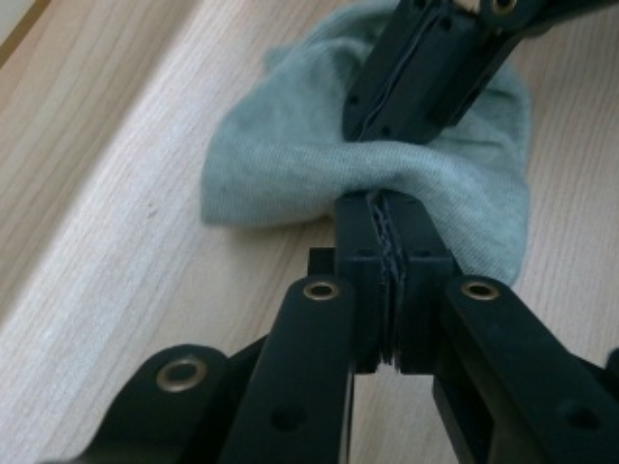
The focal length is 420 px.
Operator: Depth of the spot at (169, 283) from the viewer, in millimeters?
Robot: The estimated depth of the spot at (169, 283) from the camera is 120 mm.
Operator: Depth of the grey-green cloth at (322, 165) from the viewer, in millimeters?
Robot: The estimated depth of the grey-green cloth at (322, 165) from the camera is 88 mm.
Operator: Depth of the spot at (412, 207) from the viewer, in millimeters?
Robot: The estimated depth of the spot at (412, 207) from the camera is 83 mm.
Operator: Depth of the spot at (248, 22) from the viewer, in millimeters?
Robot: The estimated depth of the spot at (248, 22) from the camera is 145 mm.
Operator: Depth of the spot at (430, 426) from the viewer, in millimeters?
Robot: The estimated depth of the spot at (430, 426) from the camera is 110 mm.
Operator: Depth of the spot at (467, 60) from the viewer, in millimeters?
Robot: The estimated depth of the spot at (467, 60) from the camera is 84 mm.
